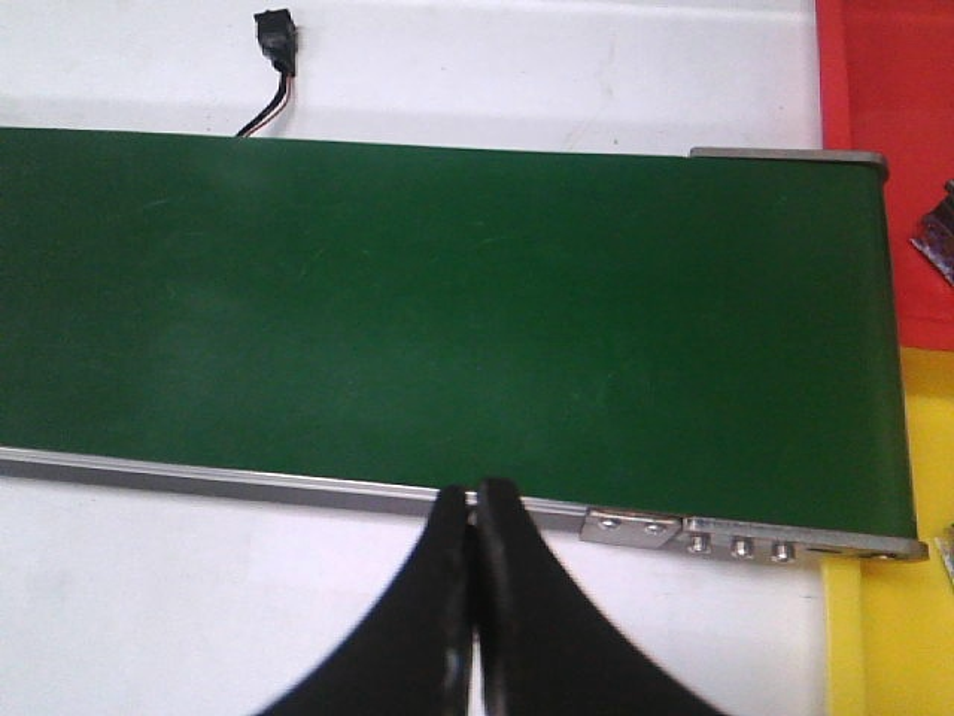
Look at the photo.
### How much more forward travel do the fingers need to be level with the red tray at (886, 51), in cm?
About 33.9 centimetres.

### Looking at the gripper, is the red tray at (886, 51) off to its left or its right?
The answer is right.

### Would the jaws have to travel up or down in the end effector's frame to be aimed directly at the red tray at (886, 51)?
Go up.

